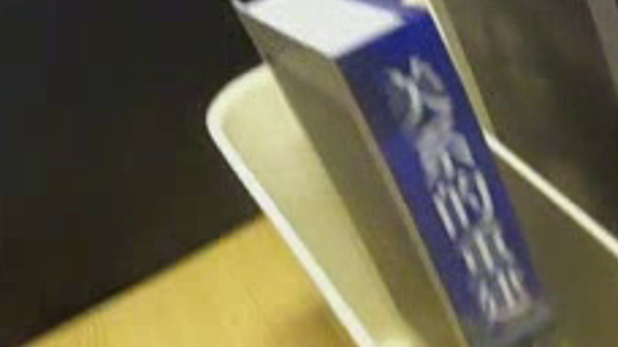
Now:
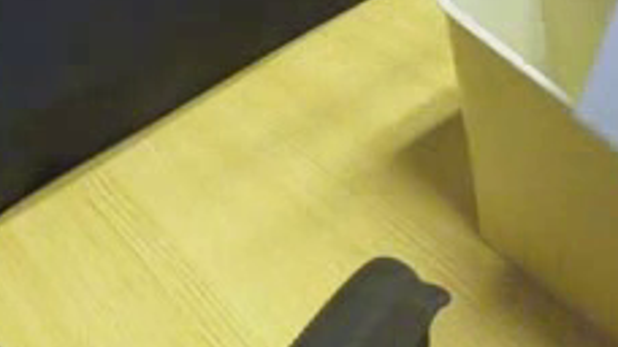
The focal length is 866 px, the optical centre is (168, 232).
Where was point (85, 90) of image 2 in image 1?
[63, 231]
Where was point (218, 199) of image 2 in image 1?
[171, 333]
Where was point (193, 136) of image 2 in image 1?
[182, 276]
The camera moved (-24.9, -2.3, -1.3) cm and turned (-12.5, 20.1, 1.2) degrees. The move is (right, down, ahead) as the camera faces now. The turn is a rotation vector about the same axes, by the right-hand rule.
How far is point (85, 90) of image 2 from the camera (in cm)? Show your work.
In image 1: (63, 231)
Lens distortion: too large to triangulate
Depth by eye ≈ 60.0 cm
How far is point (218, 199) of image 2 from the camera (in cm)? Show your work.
In image 1: (171, 333)
Lens distortion: too large to triangulate
Depth by eye ≈ 60.6 cm
